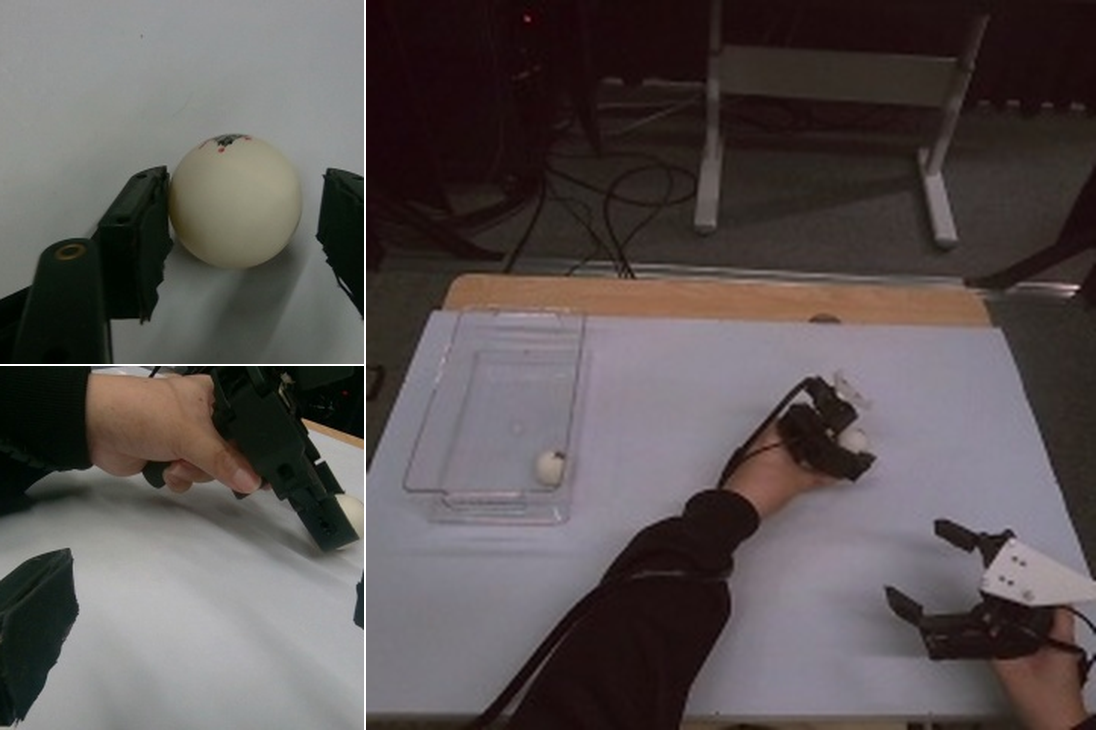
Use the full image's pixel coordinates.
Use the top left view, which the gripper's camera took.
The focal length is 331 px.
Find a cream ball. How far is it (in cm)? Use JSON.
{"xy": [235, 200], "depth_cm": 8.2}
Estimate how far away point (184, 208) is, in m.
0.08
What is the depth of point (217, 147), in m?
0.08
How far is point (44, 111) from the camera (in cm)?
13.1
